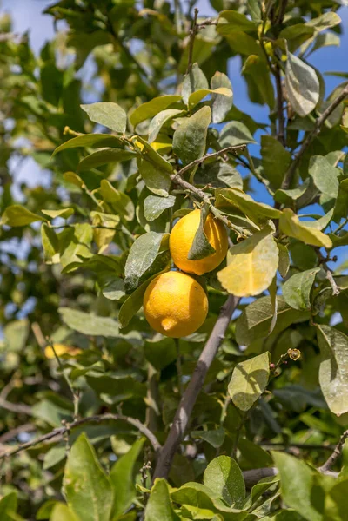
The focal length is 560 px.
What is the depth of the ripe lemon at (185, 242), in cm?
63.3
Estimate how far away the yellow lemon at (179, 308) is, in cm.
63.9
